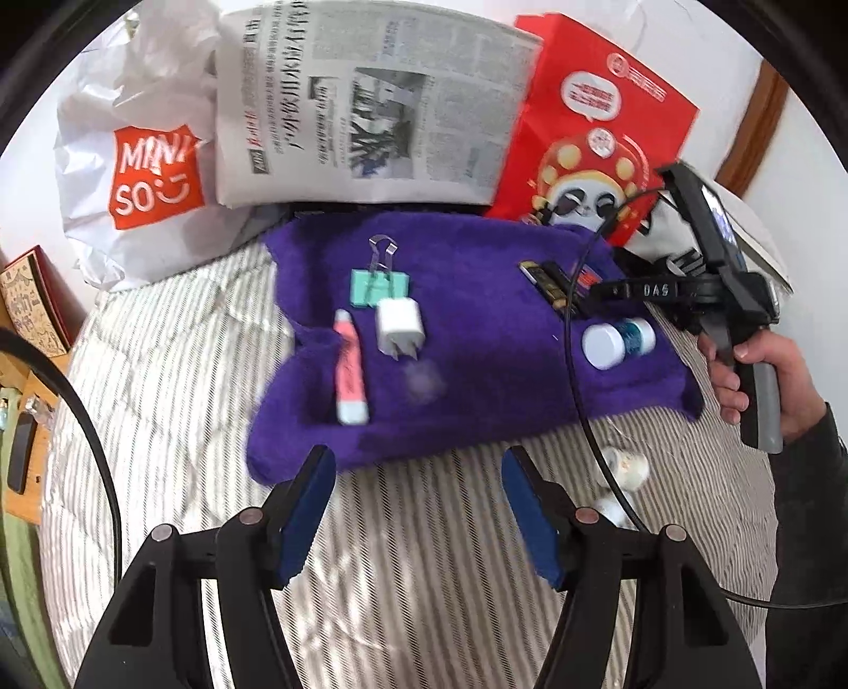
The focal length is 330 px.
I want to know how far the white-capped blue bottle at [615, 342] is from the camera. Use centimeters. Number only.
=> 22.8
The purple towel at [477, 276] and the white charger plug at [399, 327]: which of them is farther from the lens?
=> purple towel
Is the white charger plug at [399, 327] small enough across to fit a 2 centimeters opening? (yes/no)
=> no
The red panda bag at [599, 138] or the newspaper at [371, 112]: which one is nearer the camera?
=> newspaper
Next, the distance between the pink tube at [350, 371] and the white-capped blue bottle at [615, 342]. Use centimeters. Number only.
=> 20.4
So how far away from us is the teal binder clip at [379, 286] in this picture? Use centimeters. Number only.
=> 23.9
